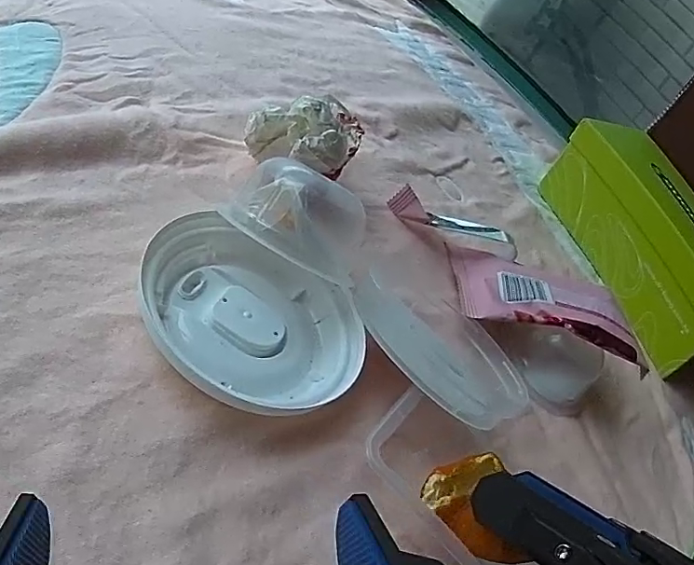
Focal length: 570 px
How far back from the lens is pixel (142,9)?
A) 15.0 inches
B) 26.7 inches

A

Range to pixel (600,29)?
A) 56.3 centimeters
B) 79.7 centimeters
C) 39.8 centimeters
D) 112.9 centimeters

D

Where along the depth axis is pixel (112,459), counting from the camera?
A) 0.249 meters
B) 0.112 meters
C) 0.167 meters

C

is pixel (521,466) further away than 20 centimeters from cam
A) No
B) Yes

B

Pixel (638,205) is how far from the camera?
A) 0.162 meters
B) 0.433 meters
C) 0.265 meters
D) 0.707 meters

B

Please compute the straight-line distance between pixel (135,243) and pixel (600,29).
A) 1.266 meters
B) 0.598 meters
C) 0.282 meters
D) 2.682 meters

A

